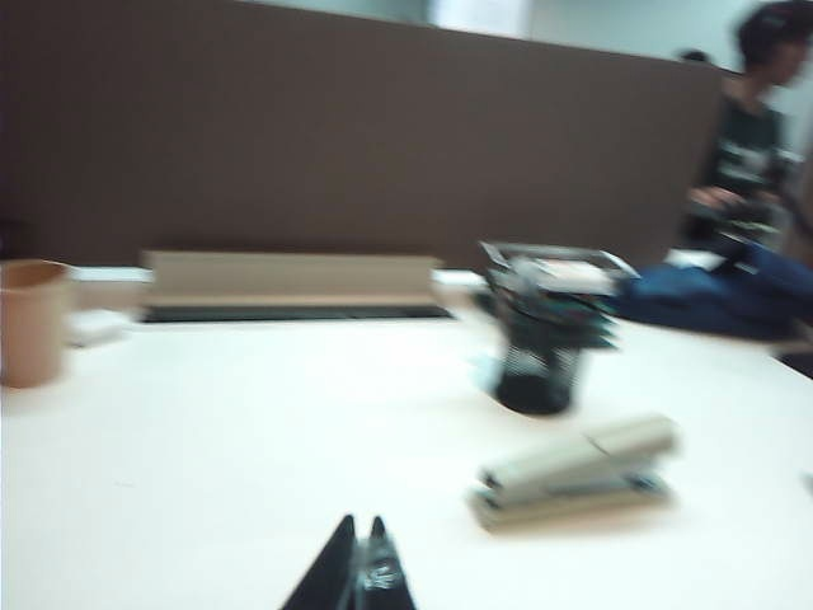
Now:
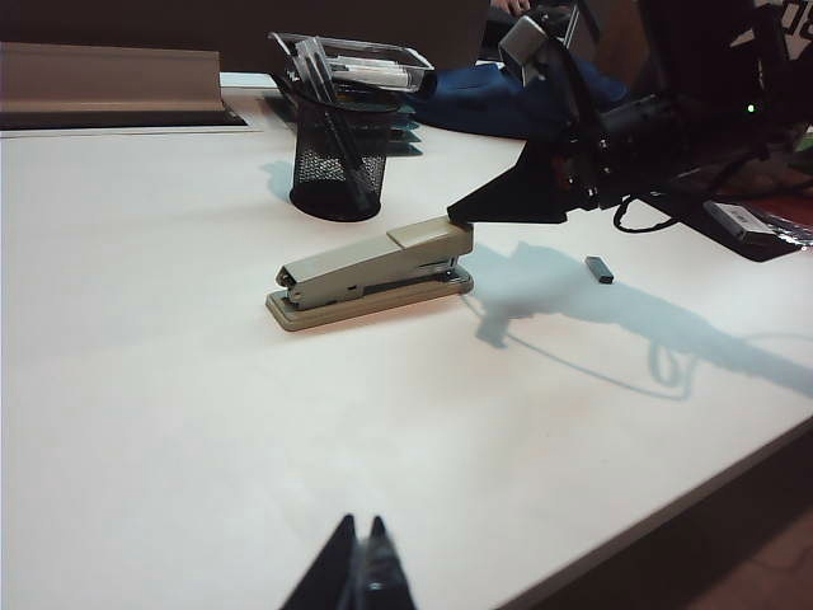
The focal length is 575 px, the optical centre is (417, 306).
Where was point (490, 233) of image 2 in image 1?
[692, 440]
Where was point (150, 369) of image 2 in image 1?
hidden
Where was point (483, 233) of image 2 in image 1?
[684, 440]
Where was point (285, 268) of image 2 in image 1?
[487, 469]
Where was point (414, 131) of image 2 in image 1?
[613, 329]
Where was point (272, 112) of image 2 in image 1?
[478, 306]
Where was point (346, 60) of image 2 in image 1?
[549, 266]
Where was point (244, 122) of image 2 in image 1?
[452, 316]
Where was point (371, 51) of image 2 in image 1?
[573, 257]
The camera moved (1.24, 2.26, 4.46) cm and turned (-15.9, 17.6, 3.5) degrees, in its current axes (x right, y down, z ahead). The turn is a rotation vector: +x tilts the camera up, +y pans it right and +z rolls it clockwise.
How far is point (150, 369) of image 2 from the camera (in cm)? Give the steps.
Same point in image 1: hidden, so can't triangulate
Depth by eye ≈ 32.0 cm
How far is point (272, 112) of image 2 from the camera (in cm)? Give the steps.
Same point in image 1: (478, 306)
Lens distortion: small
Without the rotation = (478, 306) rotated by (15.9, -17.6, -3.5) degrees = (292, 141)
Parallax in y = 141 − 112 = 29 px
Pixels from centre = 141 − 306 = -165 px
Depth = (focal length × move down − pixels from centre × move ahead) ÷ parallax = (575 × 2.26 − (-165) × 4.46) ÷ 29 = (1299.5 − (-735.9)) ÷ 29 = 2035.4 ÷ 29 = 70.2 cm
